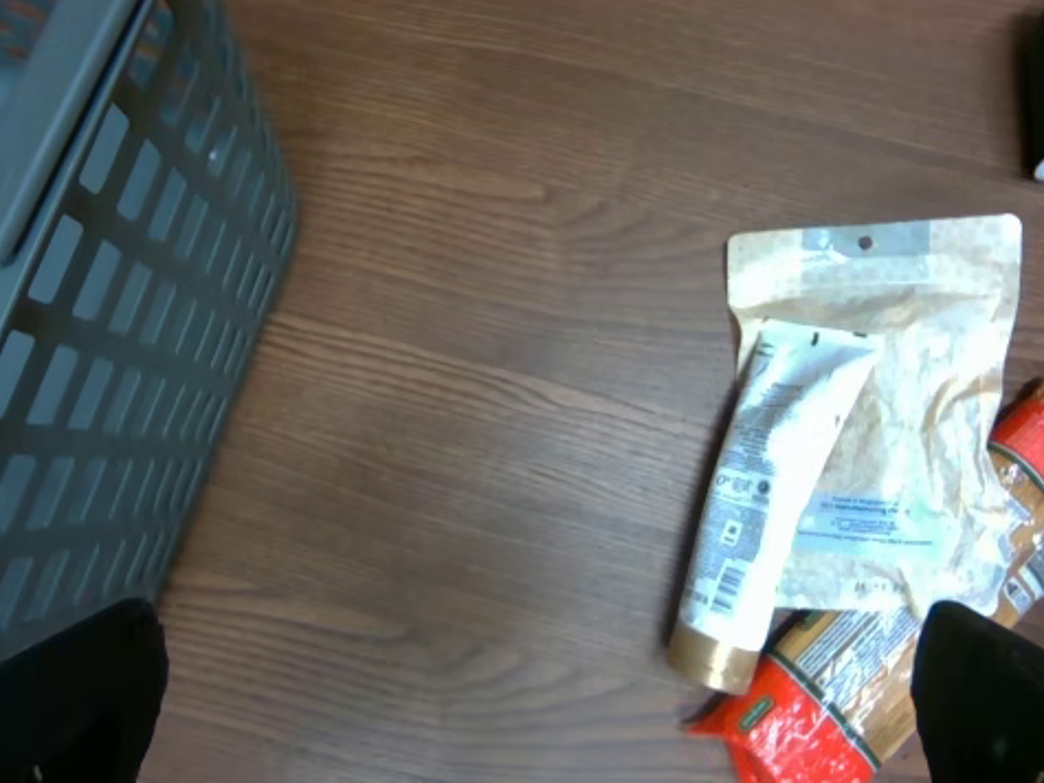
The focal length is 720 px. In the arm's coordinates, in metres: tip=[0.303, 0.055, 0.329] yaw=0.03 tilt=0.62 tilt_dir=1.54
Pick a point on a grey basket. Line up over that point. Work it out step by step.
Grey basket: at (60, 188)
Going straight down, the gripper lands at: (502, 535)
Error right in the image ≈ -0.120 m
Error up in the image ≈ 0.099 m
Image right, in the arm's axes = (cos(yaw), sin(yaw)) = (cos(0.03), sin(0.03)) = (1.000, 0.030)
Image up, in the arm's axes = (-sin(yaw), cos(yaw)) = (-0.030, 1.000)
Move = error right × image right + error up × image up = -0.120 × (1.000, 0.030) + 0.099 × (-0.030, 1.000) = (-0.123, 0.095) m
Target = tip + move = (0.303, 0.055) + (-0.123, 0.095) = (0.180, 0.150) m
Distance to move = √((-0.123)² + 0.095²) = 0.155 m
Lined up before the move (within 0.02 m)? 0.155 ≥ 0.02, so no
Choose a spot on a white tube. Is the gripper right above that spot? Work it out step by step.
White tube: at (814, 361)
Going straight down, the gripper lands at: (502, 535)
Error right in the image ≈ 0.176 m
Error up in the image ≈ 0.102 m
Image right, in the arm's axes = (cos(yaw), sin(yaw)) = (cos(0.03), sin(0.03)) = (1.000, 0.030)
Image up, in the arm's axes = (-sin(yaw), cos(yaw)) = (-0.030, 1.000)
Move = error right × image right + error up × image up = 0.176 × (1.000, 0.030) + 0.102 × (-0.030, 1.000) = (0.173, 0.107) m
Target = tip + move = (0.303, 0.055) + (0.173, 0.107) = (0.476, 0.162) m
Distance to move = √(0.173² + 0.107²) = 0.203 m
Lined up (within 0.02 m)? 0.203 ≥ 0.02, so no
